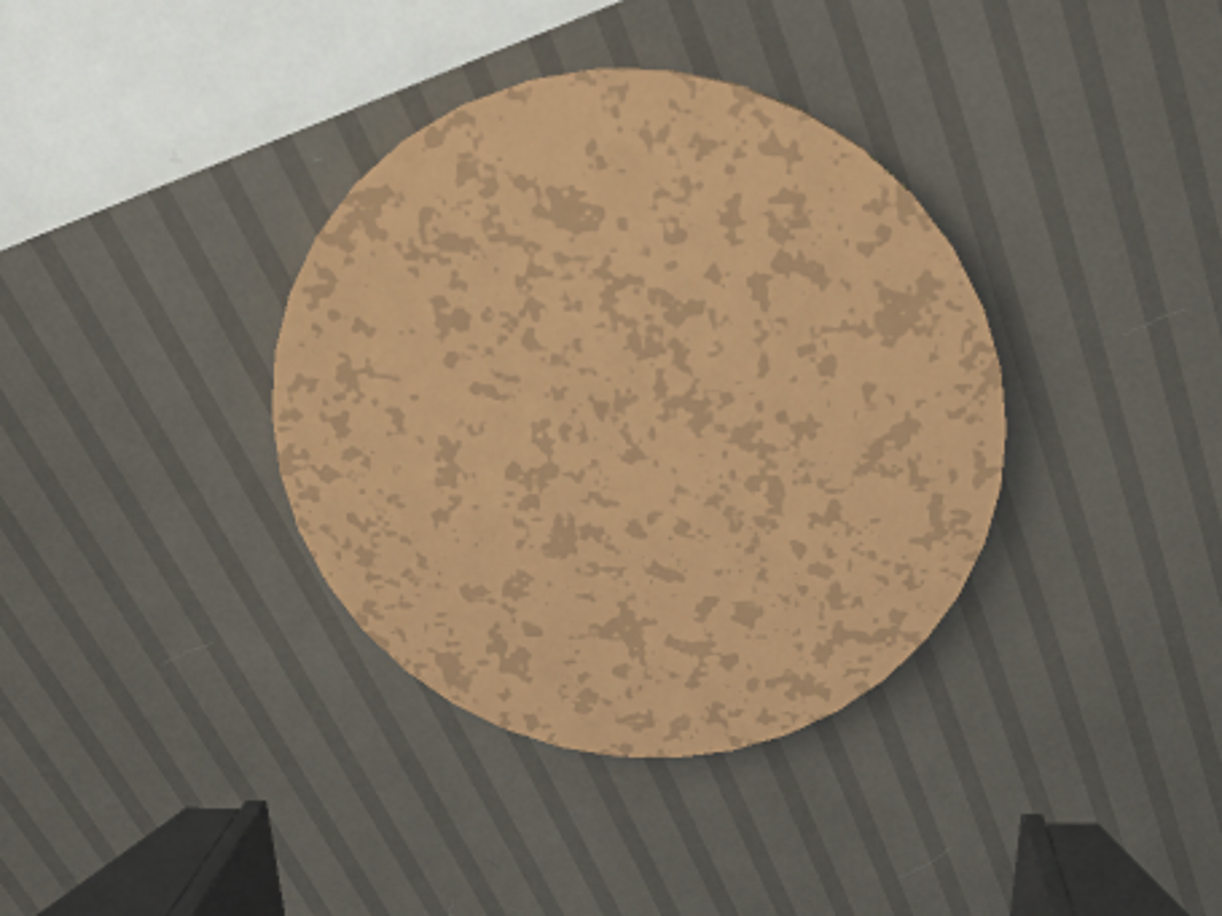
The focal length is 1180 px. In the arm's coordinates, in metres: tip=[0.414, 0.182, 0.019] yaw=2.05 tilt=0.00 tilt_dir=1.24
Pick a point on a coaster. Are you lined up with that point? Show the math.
Coaster: at (640, 412)
Where the gripper would land: (702, 496)
Gap right in the image ≈ -0.008 m
Gap up in the image ≈ 0.012 m
Image right, in the arm's axes = (cos(yaw), sin(yaw)) = (cos(2.05), sin(2.05)) = (-0.461, 0.887)
Image up, in the arm's axes = (-sin(yaw), cos(yaw)) = (-0.887, -0.461)
Move = gap right * image right + gap up * image up = -0.008 * (-0.461, 0.887) + 0.012 * (-0.887, -0.461) = (-0.007, -0.013) m
Target = tip + move = (0.414, 0.182) + (-0.007, -0.013) = (0.407, 0.169) m
Length of the move = sqrt((-0.007)^2 + (-0.013)^2) = 0.015 m
Lined up (within 0.02 m)? 0.015 < 0.02, so yes
